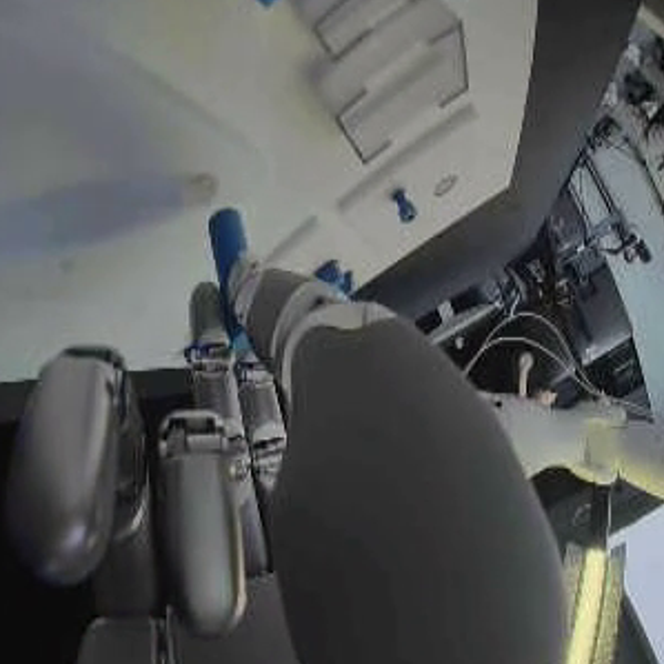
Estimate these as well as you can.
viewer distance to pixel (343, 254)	27.0cm
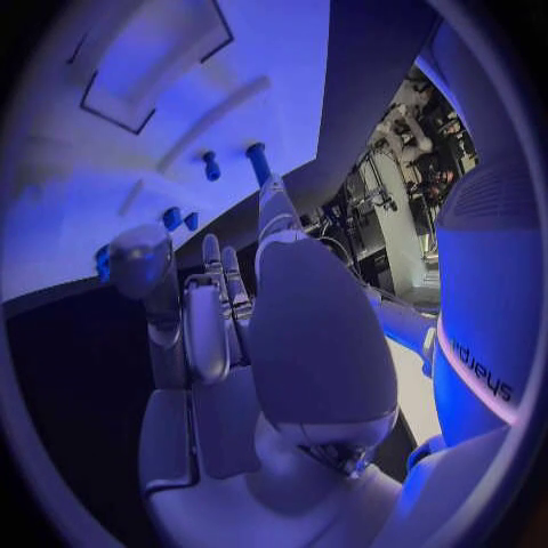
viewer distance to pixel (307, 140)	17.1cm
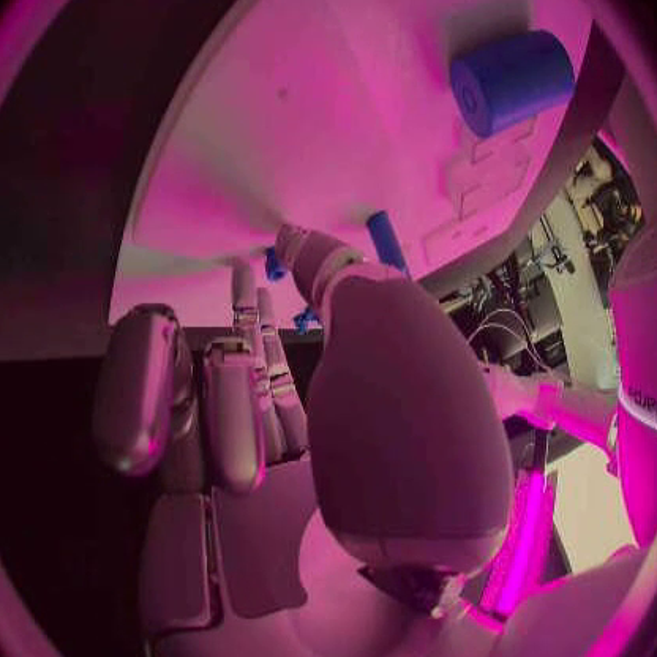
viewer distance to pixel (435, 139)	10.0cm
